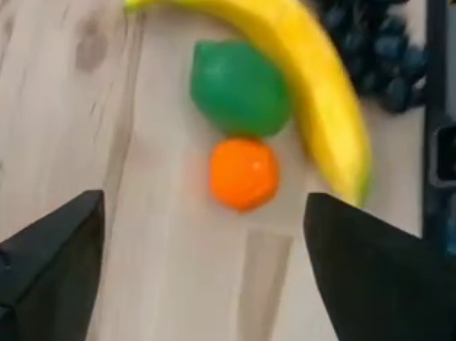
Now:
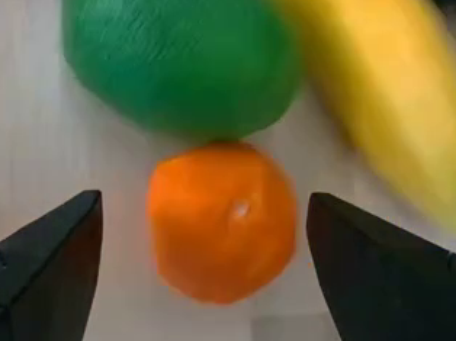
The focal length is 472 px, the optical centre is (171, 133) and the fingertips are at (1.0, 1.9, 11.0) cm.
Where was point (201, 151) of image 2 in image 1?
[241, 140]
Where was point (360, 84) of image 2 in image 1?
[316, 124]
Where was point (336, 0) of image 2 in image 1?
[311, 84]
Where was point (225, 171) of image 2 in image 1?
[254, 147]
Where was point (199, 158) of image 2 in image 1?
[239, 142]
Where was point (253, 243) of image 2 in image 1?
[257, 182]
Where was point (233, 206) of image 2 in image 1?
[252, 165]
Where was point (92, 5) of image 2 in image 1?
[209, 68]
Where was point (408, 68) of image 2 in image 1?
[340, 121]
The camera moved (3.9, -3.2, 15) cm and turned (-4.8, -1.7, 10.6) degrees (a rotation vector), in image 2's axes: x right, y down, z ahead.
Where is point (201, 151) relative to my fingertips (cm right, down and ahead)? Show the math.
In image 1: (241, 140)
Lens distortion: small
Corrected for the turn = (241, 140) rotated by (4.8, 1.7, -10.6) degrees = (252, 86)
Disparity in y = 86 − 151 = -65 px
Pixels from centre = 86 − 133 = -47 px
Depth = (focal length × move down − pixels from centre × move ahead) / disparity = (472 × (-3.2) − (-47) × 15) / (-65) = (-1510.4 − (-705)) / (-65) = -805.4 / (-65) = 12.4 cm
Right of the camera = (x − centre x) × depth / focal length = (201 − 171) × 12.4 / 472 = 0.8 cm
Down from the camera = (y − centre y) × depth / focal length = (151 − 133) × 12.4 / 472 = 0.5 cm
Offset = (right, down, depth) − fingertips = (0.8, 0.5, 12.4) − (1.0, 1.9, 11.0) = (-0.2, -1.4, 1.4) cm
Would closing now pinch that exact spot? no
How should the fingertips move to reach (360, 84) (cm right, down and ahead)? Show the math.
In image 1: (316, 124)
Lens distortion: small
Corrected for the turn = (316, 124) rotated by (4.8, 1.7, -10.6) degrees = (325, 56)
Disparity in x = 325 − 360 = -35 px
Pixels from centre = 325 − 171 = 154 px
Depth = (focal length × move right − pixels from centre × move ahead) / disparity = (472 × 3.9 − 154 × 15) / (-35) = (1840.8 − 2310) / (-35) = -469.2 / (-35) = 13.4 cm
Right of the camera = (x − centre x) × depth / focal length = (360 − 171) × 13.4 / 472 = 5.4 cm
Down from the camera = (y − centre y) × depth / focal length = (84 − 133) × 13.4 / 472 = -1.4 cm
Offset = (right, down, depth) − fingertips = (5.4, -1.4, 13.4) − (1.0, 1.9, 11.0) = (4.4, -3.3, 2.4) cm
Would closing now pinch that exact spot? no
